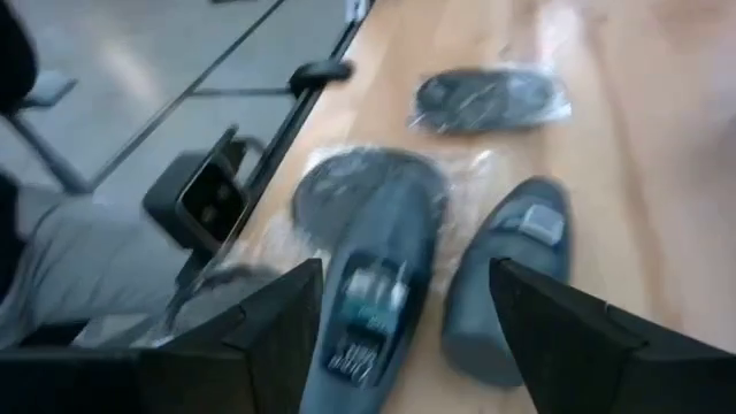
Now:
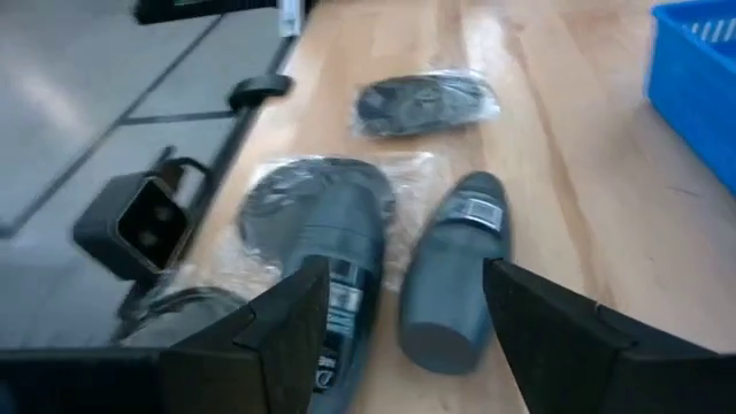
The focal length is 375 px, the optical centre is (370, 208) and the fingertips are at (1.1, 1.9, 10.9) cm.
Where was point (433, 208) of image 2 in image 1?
[488, 211]
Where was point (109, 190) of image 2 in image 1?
[177, 165]
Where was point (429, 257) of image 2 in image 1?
[478, 263]
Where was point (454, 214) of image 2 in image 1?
[509, 219]
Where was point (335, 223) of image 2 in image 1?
[387, 220]
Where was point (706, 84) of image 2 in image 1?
out of view
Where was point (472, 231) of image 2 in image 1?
[526, 239]
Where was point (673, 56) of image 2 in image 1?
out of view
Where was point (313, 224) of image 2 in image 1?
[365, 219]
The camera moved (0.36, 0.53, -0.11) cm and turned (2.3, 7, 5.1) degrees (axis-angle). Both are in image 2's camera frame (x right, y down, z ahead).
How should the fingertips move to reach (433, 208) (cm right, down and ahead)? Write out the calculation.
In image 1: (488, 211)
Lens distortion: small, but the parallax is too slight for a reliable depth
Depth ≈ 22.1 cm
Right of the camera = (x - centre x) · depth / focal length = (433 - 370) · 22.1 / 375 = 3.7 cm
Down from the camera = (y - centre y) · depth / focal length = (208 - 208) · 22.1 / 375 = 0.0 cm
Offset = (right, down, depth) - fingertips = (3.7, 0.0, 22.1) - (1.1, 1.9, 10.9) = (2.6, -1.9, 11.2) cm
If I closed now, would that point be between the fingertips? no
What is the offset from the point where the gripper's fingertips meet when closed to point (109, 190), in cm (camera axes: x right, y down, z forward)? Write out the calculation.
In image 1: (177, 165)
Lens distortion: small
Without the rotation = (177, 165) rotated by (-2.3, -7, -5.1) degrees = (113, 198)
Disparity in y = 198 - 190 = 8 px, too small to triangulate
Depth ≈ 19.5 cm
Right of the camera ≈ -13.8 cm
Down from the camera ≈ -1.0 cm
Offset = (right, down, depth) - fingertips = (-13.8, -1.0, 19.5) - (1.1, 1.9, 10.9) = (-14.9, -2.9, 8.6) cm
If I closed now, would that point be between the fingertips? no
